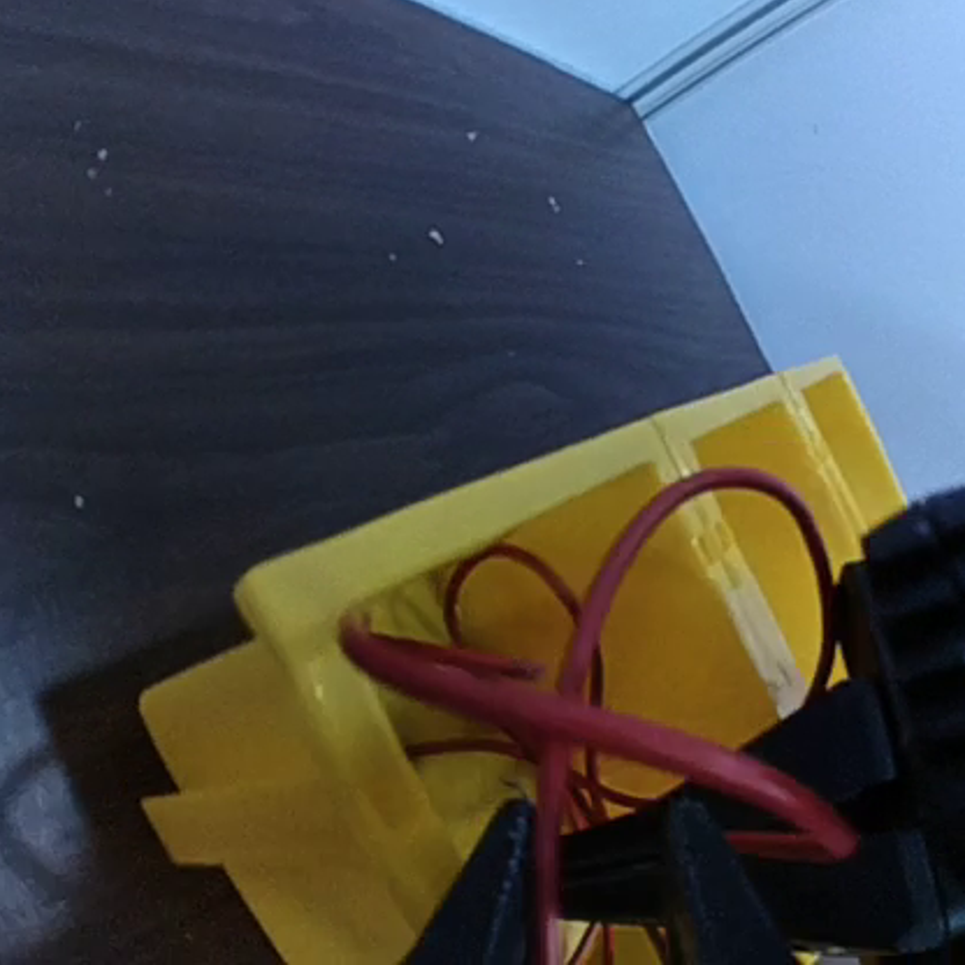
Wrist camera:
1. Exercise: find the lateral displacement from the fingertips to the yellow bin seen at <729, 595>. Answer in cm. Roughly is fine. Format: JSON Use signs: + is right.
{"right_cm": 3}
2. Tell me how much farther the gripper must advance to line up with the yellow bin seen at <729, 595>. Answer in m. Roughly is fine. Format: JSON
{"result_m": 0.09}
